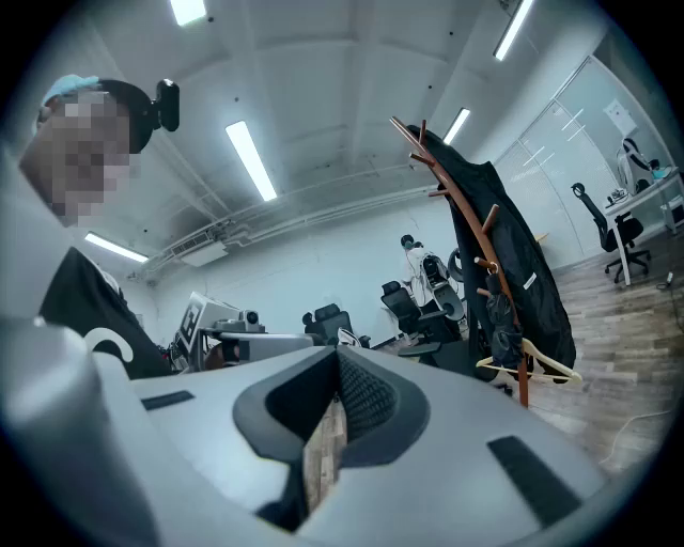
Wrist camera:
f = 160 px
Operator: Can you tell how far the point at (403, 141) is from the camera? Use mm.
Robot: 2874 mm.
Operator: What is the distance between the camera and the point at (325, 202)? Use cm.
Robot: 320.6 cm.
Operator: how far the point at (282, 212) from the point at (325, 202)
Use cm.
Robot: 90.5 cm.
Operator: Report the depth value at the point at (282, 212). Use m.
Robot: 3.095 m.
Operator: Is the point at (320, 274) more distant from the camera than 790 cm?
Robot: No.
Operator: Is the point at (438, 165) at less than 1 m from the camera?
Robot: Yes.
